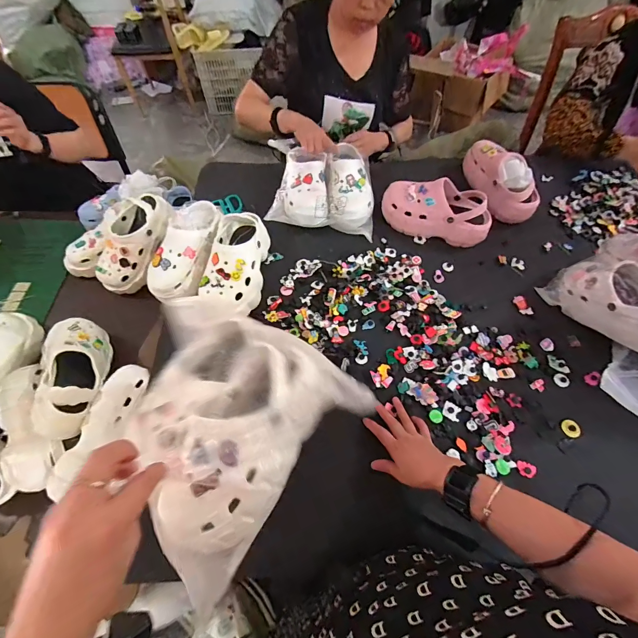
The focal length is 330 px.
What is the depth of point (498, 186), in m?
0.828
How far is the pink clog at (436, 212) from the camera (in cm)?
81.5
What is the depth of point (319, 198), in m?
0.802
